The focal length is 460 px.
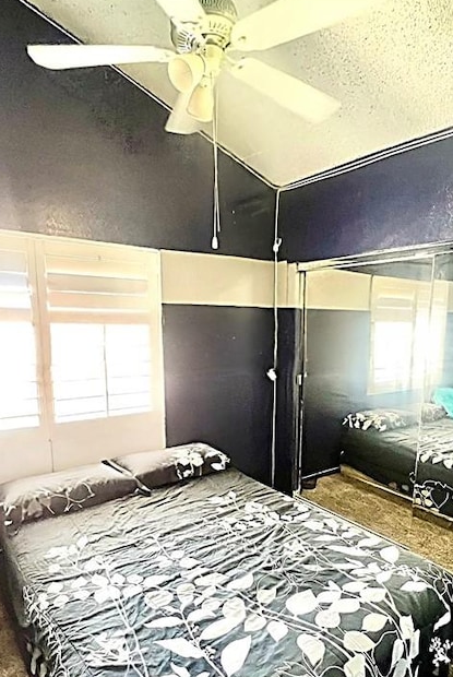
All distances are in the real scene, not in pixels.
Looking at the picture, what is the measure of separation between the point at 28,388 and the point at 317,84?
2256 millimetres

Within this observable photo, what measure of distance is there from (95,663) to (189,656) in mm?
286

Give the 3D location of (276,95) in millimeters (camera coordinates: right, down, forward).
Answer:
(188, -914, 1892)

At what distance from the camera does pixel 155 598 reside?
5.15ft

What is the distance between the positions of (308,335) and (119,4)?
91.6 inches

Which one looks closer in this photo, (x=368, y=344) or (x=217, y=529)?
(x=217, y=529)

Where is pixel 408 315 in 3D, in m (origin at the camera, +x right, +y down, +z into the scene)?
(1.26, -0.14, 3.28)

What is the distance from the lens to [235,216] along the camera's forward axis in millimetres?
3496

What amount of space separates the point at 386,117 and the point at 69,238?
1882 millimetres

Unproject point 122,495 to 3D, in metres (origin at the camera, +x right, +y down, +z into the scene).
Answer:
(-0.59, 0.90, 2.49)

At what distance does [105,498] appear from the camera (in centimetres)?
242

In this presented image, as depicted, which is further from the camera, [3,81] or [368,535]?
[3,81]

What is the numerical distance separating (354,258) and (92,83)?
1.92 meters

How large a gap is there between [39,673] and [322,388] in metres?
2.74

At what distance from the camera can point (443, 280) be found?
309cm

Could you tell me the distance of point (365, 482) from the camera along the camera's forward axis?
3.56 m

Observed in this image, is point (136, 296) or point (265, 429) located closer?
point (136, 296)

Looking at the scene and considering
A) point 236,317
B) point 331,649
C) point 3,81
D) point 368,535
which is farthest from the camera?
point 236,317

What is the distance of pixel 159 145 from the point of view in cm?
312

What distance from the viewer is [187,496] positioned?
2513mm

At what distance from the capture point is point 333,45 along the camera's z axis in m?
2.28

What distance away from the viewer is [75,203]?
9.12 feet

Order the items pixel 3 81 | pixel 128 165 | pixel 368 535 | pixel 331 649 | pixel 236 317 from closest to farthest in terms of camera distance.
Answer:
pixel 331 649
pixel 368 535
pixel 3 81
pixel 128 165
pixel 236 317
